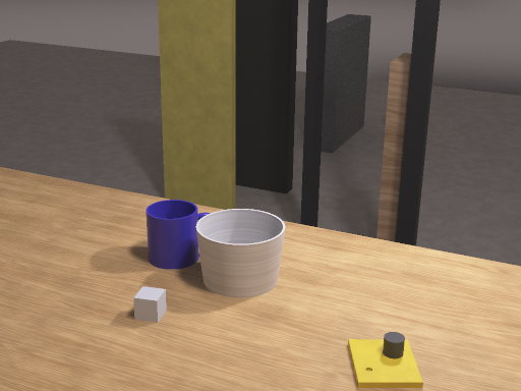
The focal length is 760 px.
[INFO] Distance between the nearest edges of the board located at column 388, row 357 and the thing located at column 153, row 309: 25.7 centimeters
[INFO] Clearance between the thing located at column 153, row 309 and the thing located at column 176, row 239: 11.8 centimeters
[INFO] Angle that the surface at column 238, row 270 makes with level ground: 84 deg
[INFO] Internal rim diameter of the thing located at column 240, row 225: 12.4 centimeters
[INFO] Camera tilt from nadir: 68 deg
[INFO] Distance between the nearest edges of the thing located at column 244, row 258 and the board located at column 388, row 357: 16.9 centimeters
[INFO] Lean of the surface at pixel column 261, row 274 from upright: 7 deg
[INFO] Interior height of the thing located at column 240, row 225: 8.3 centimeters
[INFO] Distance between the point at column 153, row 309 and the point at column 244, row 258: 14.5 centimeters
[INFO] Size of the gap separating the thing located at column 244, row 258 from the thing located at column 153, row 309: 7.8 centimeters
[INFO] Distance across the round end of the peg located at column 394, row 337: 2.6 centimeters
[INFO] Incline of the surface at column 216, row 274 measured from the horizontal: 83 deg
